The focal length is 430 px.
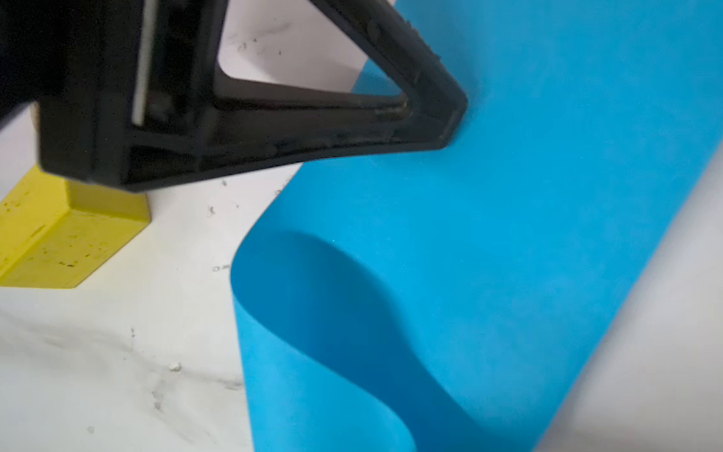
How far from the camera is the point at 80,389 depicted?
0.20 metres

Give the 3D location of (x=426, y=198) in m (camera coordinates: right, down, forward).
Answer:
(0.019, -0.007, 0.118)

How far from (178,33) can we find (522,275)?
0.285 feet

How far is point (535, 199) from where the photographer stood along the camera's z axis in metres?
0.10

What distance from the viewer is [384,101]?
0.374ft

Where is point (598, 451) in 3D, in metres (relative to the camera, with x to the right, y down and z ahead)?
(0.053, 0.047, 0.088)

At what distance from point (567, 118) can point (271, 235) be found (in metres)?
0.10

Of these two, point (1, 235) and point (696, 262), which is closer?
point (696, 262)

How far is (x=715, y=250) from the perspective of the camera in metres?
0.08

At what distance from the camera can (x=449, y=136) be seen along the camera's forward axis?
0.11 meters

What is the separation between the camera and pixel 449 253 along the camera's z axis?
0.11 meters

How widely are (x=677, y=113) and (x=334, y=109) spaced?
0.259ft

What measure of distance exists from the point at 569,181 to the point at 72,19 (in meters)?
0.10

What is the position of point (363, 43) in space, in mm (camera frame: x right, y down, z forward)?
(1, -36, 93)

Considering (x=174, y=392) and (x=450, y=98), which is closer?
(x=450, y=98)

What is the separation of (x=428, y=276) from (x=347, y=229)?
0.099 ft

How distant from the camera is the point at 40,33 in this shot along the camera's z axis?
7.5 cm

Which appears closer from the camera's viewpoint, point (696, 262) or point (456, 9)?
point (696, 262)

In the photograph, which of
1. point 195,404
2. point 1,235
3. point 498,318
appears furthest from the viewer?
point 1,235

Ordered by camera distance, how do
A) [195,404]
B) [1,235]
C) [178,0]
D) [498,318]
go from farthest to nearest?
[1,235] > [195,404] > [498,318] > [178,0]

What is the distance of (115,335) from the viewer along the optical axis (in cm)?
18.9

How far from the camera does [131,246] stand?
192mm
